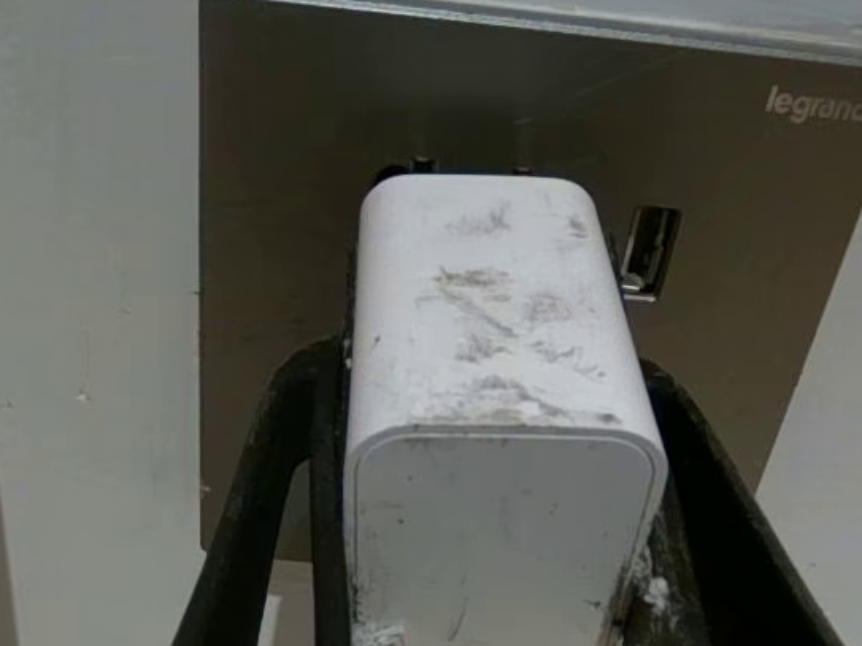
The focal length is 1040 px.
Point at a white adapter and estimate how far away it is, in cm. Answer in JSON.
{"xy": [500, 459], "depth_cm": 9.6}
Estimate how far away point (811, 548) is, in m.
0.176
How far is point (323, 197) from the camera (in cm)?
13.7
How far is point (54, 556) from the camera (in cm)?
18.3
